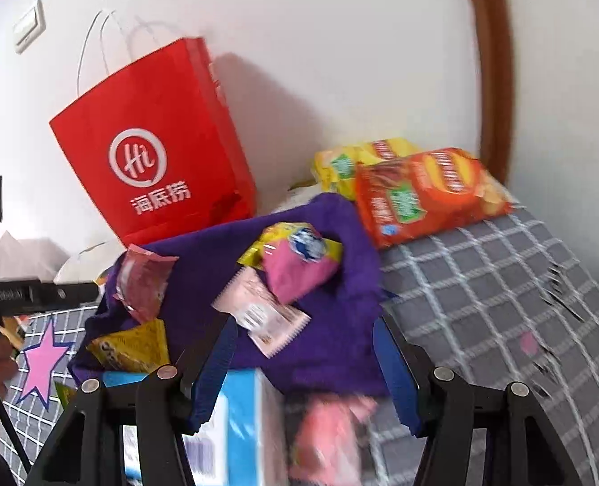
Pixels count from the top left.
- the red packet located at (140,286) camera range: 11.0 in
- shallower of the blurred pink packet located at (331,441) and the spot at (117,73): The blurred pink packet located at (331,441)
- depth separation the grey checked sheet located at (501,302) to the yellow chip bag located at (353,163): 6.0 in
- depth to the spot at (431,134): 18.0 in
- distance from camera to the purple cloth located at (335,338): 9.1 in
- closer to viewer the pink-and-yellow packet located at (299,262) vs the spot at (317,413): The spot at (317,413)
- camera proximity the pale pink packet located at (264,311) vs the spot at (177,233): The pale pink packet located at (264,311)
